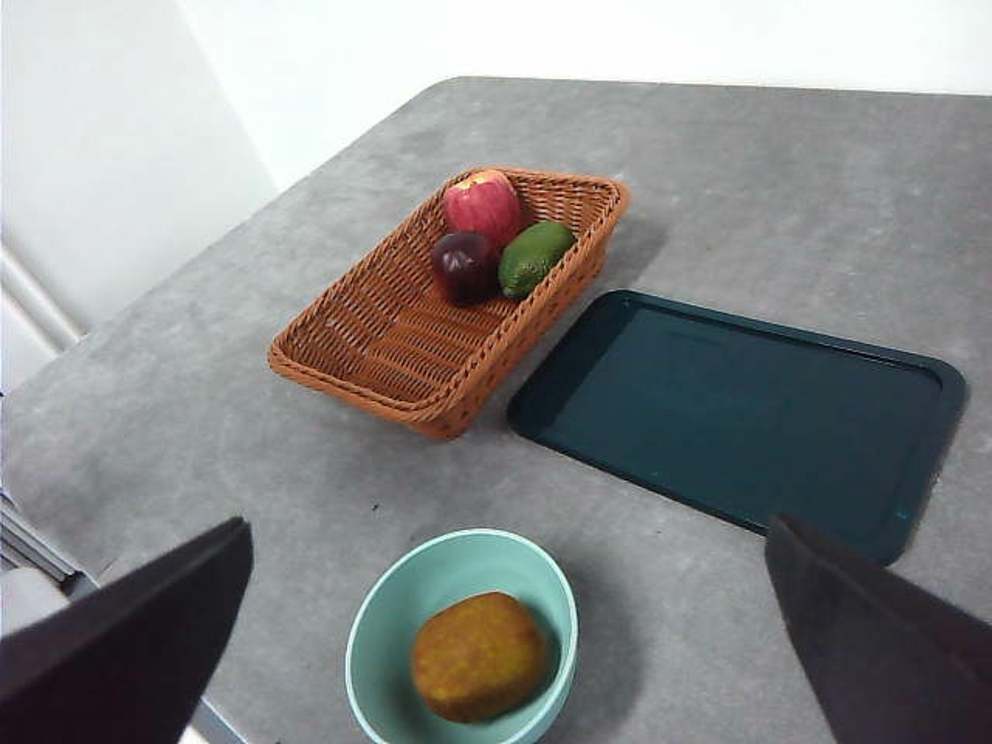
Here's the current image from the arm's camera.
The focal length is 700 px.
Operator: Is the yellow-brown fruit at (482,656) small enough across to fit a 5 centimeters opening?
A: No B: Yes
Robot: A
